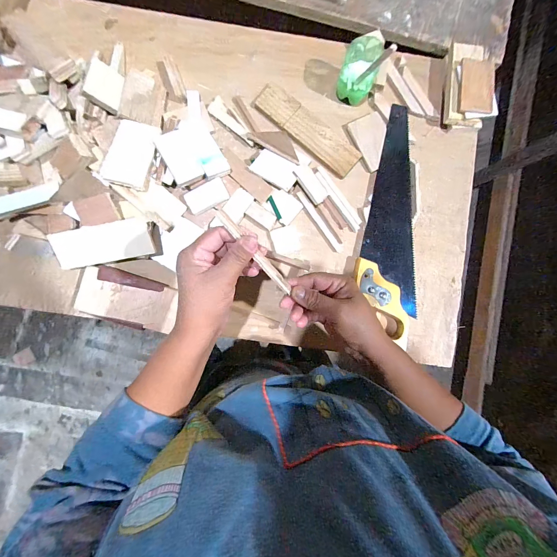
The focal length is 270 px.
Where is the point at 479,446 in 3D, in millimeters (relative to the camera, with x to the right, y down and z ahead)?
(218, 182, 297)

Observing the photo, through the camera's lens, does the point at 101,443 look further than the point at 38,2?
No

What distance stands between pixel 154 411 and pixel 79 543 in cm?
9.7

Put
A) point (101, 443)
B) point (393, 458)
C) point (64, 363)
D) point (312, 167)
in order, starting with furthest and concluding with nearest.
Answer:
point (64, 363)
point (312, 167)
point (101, 443)
point (393, 458)

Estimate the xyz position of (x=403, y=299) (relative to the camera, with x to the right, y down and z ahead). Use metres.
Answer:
(0.202, 0.033, 0.443)

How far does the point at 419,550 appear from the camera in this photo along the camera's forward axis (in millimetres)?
165

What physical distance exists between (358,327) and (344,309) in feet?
0.09

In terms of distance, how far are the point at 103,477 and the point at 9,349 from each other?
133.6 cm

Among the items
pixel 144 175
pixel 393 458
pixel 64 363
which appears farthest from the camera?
pixel 64 363

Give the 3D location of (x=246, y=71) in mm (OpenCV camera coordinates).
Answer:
(-54, -355, 469)

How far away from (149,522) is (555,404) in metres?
1.08

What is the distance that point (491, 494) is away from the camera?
0.19 meters

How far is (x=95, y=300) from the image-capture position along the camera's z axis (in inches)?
16.67

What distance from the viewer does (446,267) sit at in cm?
46.6

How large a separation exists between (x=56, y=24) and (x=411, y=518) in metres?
0.78

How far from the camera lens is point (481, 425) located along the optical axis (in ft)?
1.03

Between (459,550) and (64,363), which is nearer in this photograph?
(459,550)

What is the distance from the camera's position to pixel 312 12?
47.9 cm

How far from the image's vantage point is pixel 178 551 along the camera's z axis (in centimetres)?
16.9

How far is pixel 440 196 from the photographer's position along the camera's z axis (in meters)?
0.48

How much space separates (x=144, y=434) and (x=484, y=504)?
282 mm

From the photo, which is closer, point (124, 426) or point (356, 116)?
point (124, 426)

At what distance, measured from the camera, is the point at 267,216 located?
17.80 inches
